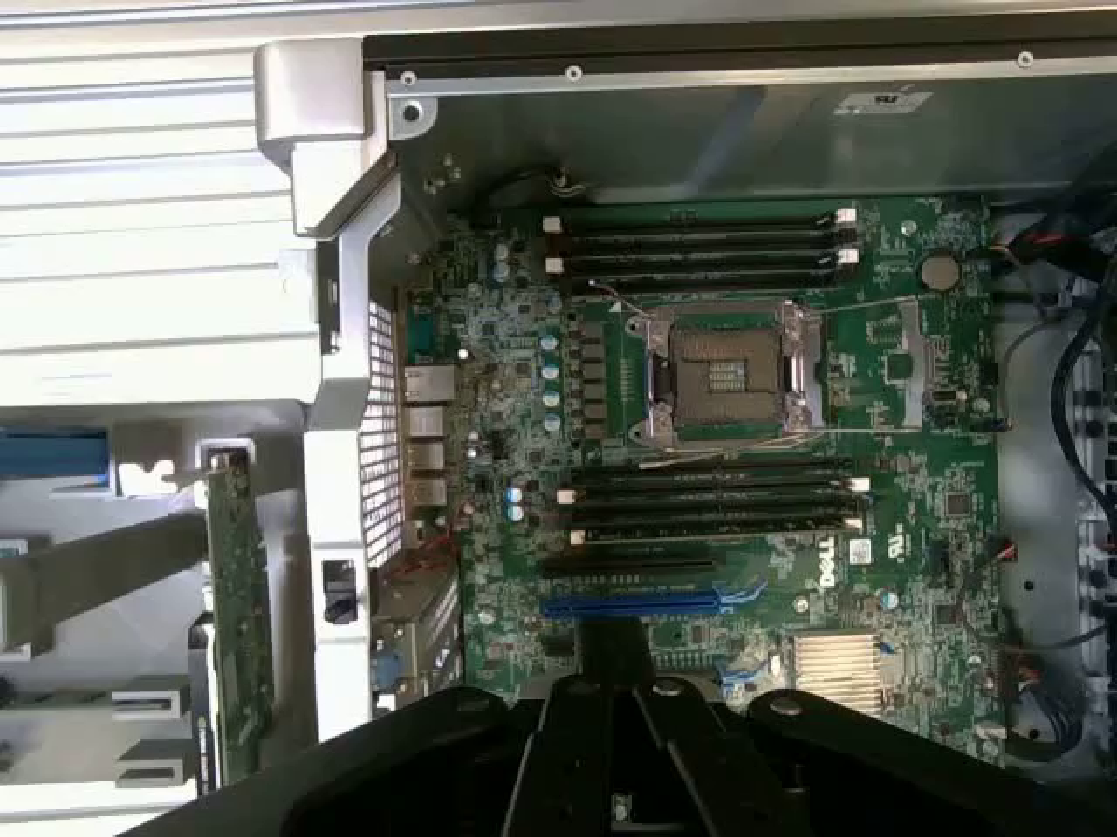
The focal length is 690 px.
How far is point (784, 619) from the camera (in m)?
0.36
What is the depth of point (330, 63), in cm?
20.4
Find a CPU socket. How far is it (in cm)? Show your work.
Location: (726, 365)
Edges: (647, 375), (813, 373)
Size in the image = sqrt((813 - 647)^2 + (375 - 373)^2) = 166 px
Actual size ≈ 8.4 cm
Depth = focal length * actual size / size in the image = 690 * 8.4 / 166 = 34.9 cm
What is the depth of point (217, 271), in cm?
37.9
